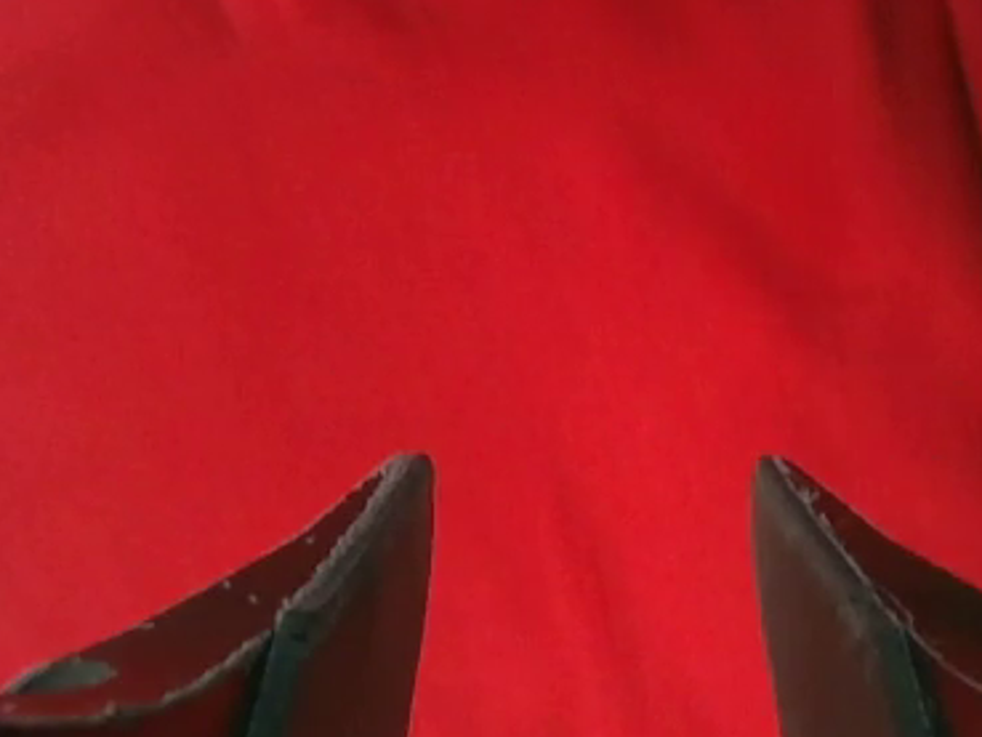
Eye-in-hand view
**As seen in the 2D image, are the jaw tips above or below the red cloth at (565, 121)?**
below

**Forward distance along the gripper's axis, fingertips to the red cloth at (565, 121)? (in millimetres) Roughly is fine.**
around 154mm

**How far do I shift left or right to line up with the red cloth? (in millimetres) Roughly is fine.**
left: 8mm

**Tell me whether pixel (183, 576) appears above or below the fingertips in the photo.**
below

